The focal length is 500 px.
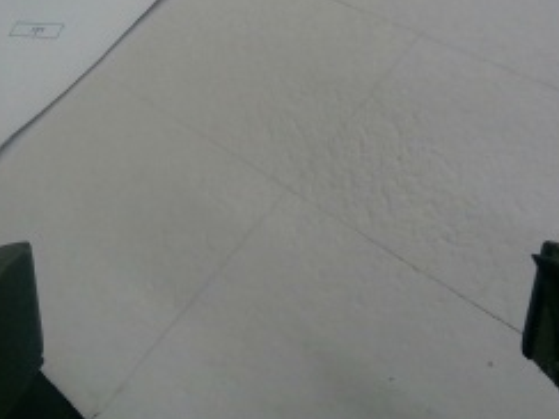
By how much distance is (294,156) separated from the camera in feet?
0.647

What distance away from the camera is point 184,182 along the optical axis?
19.6 cm

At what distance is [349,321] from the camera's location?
0.165 metres

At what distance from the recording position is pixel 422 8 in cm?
22.7

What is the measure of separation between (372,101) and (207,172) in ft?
0.236

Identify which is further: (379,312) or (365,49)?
(365,49)

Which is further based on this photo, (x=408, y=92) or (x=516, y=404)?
(x=408, y=92)

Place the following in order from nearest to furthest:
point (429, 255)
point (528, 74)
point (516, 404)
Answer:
1. point (516, 404)
2. point (429, 255)
3. point (528, 74)

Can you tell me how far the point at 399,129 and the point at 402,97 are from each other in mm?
16

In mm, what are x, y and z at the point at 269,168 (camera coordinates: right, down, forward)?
(-4, -16, 196)

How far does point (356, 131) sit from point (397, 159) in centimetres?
2.0

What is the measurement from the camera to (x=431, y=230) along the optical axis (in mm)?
178

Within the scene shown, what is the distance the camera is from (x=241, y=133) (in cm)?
20.5

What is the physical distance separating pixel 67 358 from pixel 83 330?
1.1 cm

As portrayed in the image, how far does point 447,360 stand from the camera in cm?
15.7

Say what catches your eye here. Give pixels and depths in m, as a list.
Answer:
- sheet (26, 58): 0.241 m

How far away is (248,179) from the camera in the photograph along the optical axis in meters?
0.194

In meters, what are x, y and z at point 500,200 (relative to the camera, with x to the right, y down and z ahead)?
(0.077, -0.003, 0.181)
